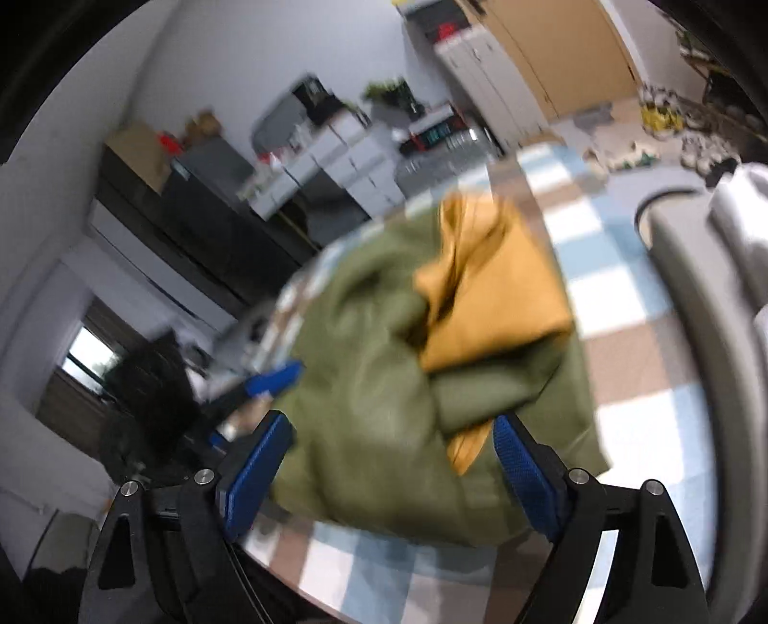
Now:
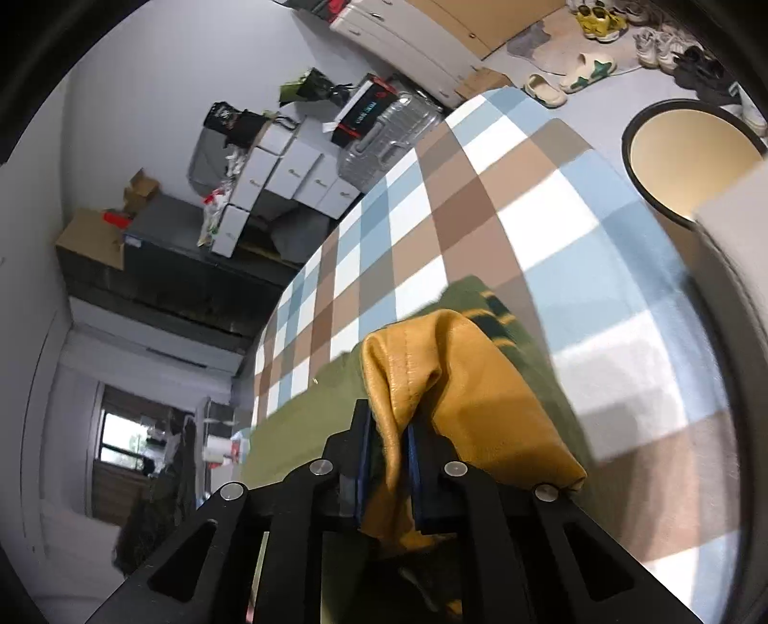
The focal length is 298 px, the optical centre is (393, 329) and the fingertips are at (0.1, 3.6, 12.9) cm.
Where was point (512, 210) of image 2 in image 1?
[554, 216]
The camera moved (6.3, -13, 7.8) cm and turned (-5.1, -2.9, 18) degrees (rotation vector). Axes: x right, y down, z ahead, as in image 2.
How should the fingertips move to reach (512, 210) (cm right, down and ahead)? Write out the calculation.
Same point in image 1: (554, 216)
Lens distortion: too large to triangulate
Depth by eye: about 20.4 cm
Right of the camera: about 9.2 cm
Down from the camera: about -9.2 cm
From the fingertips = (right, down, depth) - fingertips = (9.2, -9.2, 20.4) - (0.1, 3.6, 12.9) = (9.1, -12.8, 7.5) cm
Between the fingers? no
